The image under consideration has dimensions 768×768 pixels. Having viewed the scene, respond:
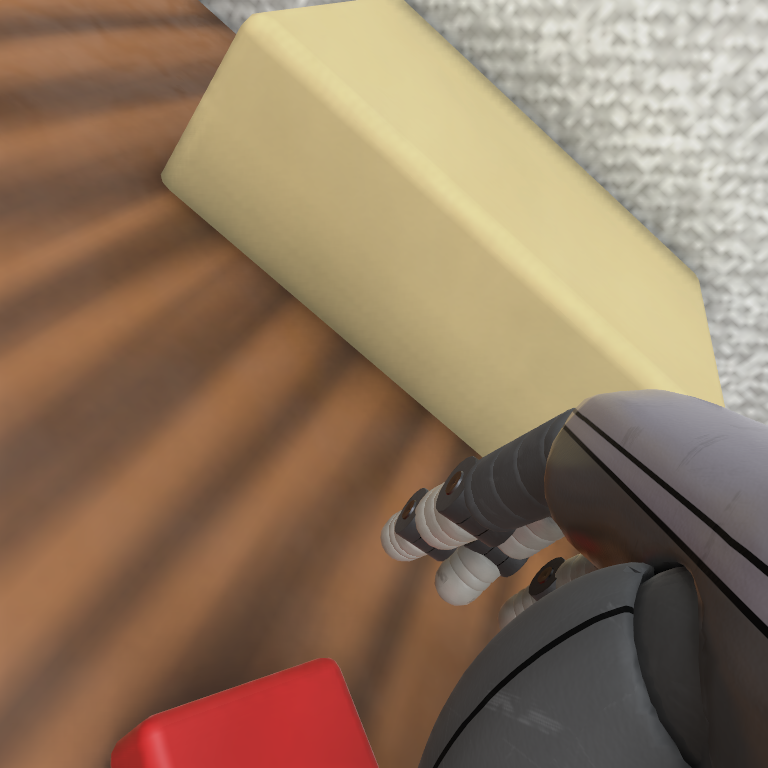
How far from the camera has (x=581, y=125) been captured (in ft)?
1.46

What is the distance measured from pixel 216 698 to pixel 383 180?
0.21 metres

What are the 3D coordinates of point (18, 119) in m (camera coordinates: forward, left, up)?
(0.290, 0.152, 0.110)

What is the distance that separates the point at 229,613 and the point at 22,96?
0.24 metres

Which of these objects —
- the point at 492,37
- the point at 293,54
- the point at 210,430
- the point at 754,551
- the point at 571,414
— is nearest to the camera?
the point at 754,551

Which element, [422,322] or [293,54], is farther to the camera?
[422,322]

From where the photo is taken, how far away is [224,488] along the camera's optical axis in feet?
0.79

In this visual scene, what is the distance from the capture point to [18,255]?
247 millimetres

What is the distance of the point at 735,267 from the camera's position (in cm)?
45.9

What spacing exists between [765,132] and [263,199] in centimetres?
30.7

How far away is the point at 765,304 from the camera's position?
0.47 m

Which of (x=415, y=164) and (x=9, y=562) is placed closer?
(x=9, y=562)

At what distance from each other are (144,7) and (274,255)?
0.21m

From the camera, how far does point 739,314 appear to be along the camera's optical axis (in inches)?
18.61

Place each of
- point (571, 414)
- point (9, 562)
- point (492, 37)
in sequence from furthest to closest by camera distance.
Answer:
point (492, 37) → point (9, 562) → point (571, 414)

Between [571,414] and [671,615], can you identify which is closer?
[671,615]

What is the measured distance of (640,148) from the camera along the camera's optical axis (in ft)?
1.44

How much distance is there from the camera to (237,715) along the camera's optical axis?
0.554 ft

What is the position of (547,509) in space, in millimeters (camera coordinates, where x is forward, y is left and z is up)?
(141, -33, -25)

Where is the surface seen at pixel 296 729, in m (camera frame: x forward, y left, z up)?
(0.176, 0.022, -0.087)

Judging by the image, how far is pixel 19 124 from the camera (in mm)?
289

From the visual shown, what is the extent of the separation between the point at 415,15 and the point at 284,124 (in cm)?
19.3

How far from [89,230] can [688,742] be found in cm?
27.2
